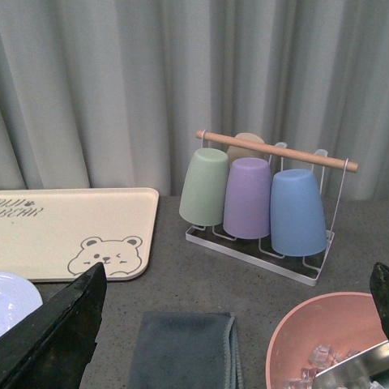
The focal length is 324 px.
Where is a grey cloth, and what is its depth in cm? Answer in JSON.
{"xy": [185, 348], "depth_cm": 38.1}
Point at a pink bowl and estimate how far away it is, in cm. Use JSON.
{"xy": [327, 340], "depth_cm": 34.6}
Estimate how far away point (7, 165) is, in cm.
69.0
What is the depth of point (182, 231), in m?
0.601
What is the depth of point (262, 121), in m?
0.646
